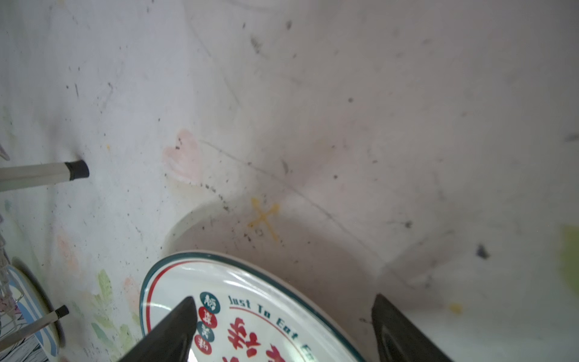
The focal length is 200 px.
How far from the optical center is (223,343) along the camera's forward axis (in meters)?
0.15

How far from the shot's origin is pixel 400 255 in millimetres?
97

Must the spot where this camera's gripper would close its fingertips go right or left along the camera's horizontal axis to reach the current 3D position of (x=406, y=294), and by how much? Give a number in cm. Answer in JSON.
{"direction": "right", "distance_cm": 6.0}

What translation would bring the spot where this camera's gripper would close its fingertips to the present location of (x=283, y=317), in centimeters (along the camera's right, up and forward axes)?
(-0.1, -1.4, 1.5)

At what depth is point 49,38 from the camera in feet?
0.58

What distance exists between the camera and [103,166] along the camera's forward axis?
19.1cm

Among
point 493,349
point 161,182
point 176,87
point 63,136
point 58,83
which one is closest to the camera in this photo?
point 493,349

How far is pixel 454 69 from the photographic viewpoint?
7.2 cm

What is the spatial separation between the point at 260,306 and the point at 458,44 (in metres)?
0.14

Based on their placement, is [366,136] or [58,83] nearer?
[366,136]

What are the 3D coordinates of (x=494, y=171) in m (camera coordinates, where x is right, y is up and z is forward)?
(0.077, 0.006, 0.074)

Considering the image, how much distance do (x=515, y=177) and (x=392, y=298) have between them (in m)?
0.07

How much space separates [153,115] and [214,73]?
62 mm

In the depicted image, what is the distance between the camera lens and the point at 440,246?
88mm

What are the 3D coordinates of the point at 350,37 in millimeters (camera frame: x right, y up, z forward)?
(27, 58, 83)

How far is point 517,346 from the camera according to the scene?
0.09 m

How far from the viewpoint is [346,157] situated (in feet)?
0.31

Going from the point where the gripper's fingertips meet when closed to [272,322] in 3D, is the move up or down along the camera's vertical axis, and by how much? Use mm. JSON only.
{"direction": "down", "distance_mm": 21}

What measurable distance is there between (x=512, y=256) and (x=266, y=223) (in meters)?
0.11

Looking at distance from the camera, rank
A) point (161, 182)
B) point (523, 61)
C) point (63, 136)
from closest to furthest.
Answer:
point (523, 61) → point (161, 182) → point (63, 136)

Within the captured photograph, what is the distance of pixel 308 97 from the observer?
96mm

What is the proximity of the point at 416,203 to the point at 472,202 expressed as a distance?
0.74 inches

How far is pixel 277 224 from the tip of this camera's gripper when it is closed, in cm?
4.1

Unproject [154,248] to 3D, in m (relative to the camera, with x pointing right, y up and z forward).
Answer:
(-0.120, -0.051, 0.188)

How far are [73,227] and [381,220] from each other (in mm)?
364

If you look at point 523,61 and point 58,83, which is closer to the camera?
point 523,61
